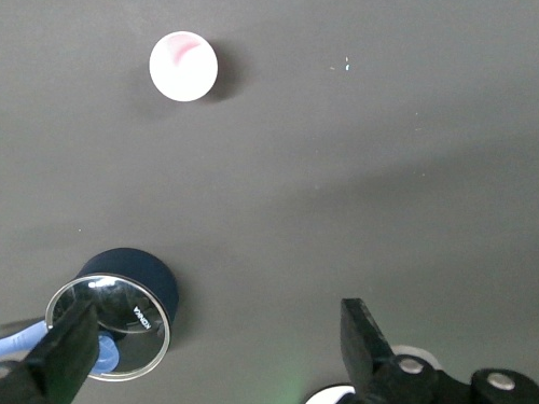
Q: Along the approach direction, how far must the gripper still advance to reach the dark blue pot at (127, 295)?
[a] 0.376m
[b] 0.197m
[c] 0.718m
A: a
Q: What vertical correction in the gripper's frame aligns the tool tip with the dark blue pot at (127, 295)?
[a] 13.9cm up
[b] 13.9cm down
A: b
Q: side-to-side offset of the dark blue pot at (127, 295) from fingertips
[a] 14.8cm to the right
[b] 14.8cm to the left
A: b
